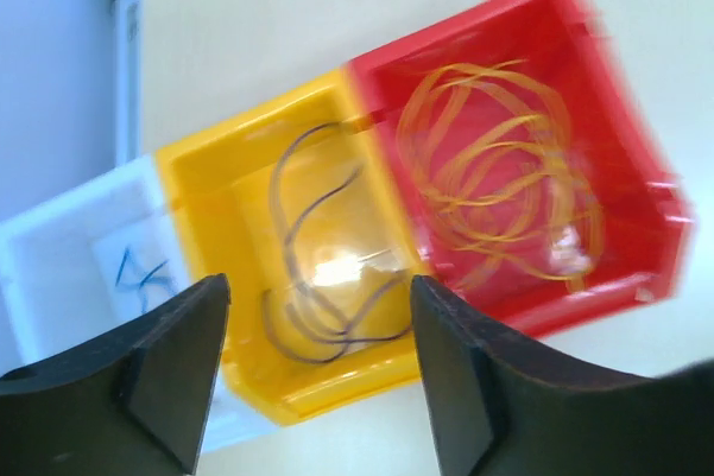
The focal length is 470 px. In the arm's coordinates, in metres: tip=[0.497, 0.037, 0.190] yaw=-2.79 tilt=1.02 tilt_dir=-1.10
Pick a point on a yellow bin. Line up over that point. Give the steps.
Yellow bin: at (348, 258)
Where the gripper would land: (377, 284)
Error right in the picture ≈ -0.020 m
Error up in the picture ≈ 0.018 m
Picture right, in the arm's axes = (cos(yaw), sin(yaw)) = (cos(-2.79), sin(-2.79)) = (-0.939, -0.344)
Picture up, in the arm's axes = (-sin(yaw), cos(yaw)) = (0.344, -0.939)
Move = error right × picture right + error up × picture up = -0.020 × (-0.939, -0.344) + 0.018 × (0.344, -0.939) = (0.025, -0.010) m
New position = tip + move = (0.497, 0.037) + (0.025, -0.010) = (0.522, 0.027) m
Length of the move = √(0.025² + (-0.010)²) = 0.027 m
Already lined up (within 0.02 m)? 0.027 ≥ 0.02, so no
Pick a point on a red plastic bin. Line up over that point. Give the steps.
Red plastic bin: at (541, 23)
Where the gripper would land: (377, 284)
Error right in the picture ≈ 0.097 m
Error up in the picture ≈ 0.137 m
Picture right, in the arm's axes = (cos(yaw), sin(yaw)) = (cos(-2.79), sin(-2.79)) = (-0.939, -0.344)
Picture up, in the arm's axes = (-sin(yaw), cos(yaw)) = (0.344, -0.939)
Move = error right × picture right + error up × picture up = 0.097 × (-0.939, -0.344) + 0.137 × (0.344, -0.939) = (-0.044, -0.162) m
New position = tip + move = (0.497, 0.037) + (-0.044, -0.162) = (0.453, -0.125) m
Length of the move = √((-0.044)² + (-0.162)²) = 0.168 m
Already lined up (within 0.02 m)? 0.168 ≥ 0.02, so no
